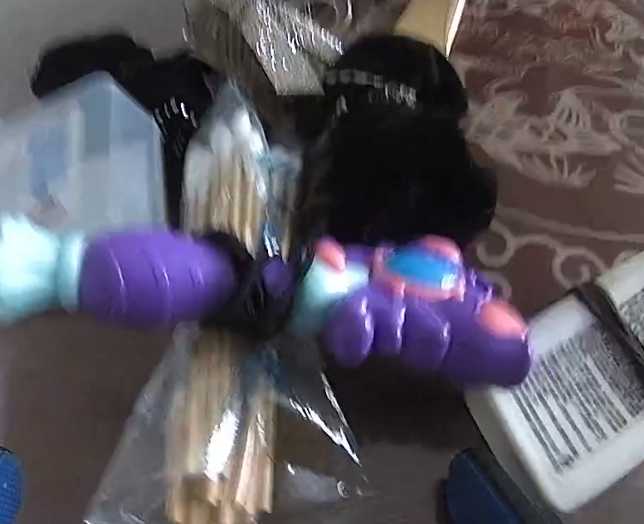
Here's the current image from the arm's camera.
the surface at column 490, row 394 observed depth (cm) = 10.7
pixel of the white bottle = column 617, row 369
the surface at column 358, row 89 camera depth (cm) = 15.3
